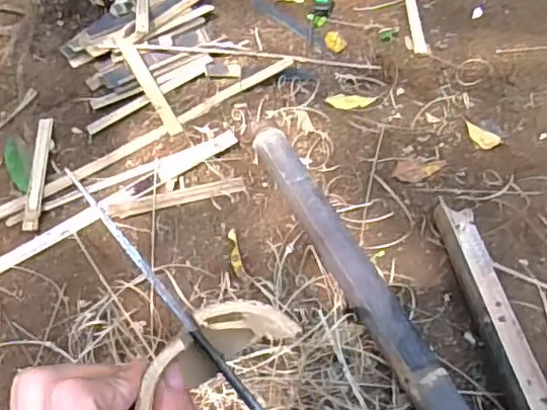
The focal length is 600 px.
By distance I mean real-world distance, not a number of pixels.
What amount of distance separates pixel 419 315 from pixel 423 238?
0.492 ft

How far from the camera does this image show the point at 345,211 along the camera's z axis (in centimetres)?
105.0

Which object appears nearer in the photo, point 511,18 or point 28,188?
point 28,188

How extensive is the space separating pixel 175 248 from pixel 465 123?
62.3 cm

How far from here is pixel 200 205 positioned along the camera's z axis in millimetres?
1023

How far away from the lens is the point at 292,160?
101.3 cm

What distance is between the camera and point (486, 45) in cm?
137.6

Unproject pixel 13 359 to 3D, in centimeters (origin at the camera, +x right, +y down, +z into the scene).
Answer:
(-38.7, 23.1, 87.1)

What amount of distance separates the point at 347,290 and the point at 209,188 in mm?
299

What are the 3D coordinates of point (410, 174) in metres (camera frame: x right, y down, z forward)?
(0.249, -0.055, 1.104)

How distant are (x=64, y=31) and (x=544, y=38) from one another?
1051 mm

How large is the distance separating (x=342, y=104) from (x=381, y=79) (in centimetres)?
13.5

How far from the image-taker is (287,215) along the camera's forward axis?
1.027 metres

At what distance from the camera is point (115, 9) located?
47.73 inches

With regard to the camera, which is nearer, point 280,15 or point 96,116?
point 96,116

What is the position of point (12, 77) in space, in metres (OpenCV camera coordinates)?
(-0.527, -0.258, 1.184)

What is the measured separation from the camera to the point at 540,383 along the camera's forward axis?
2.723 ft

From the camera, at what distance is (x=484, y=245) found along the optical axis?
0.985m

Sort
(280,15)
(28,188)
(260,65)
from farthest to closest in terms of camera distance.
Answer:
(280,15) → (260,65) → (28,188)

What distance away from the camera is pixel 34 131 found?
1115mm

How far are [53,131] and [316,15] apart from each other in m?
0.664

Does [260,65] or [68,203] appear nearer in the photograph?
[68,203]

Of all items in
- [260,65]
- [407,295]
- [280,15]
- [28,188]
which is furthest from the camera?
[280,15]
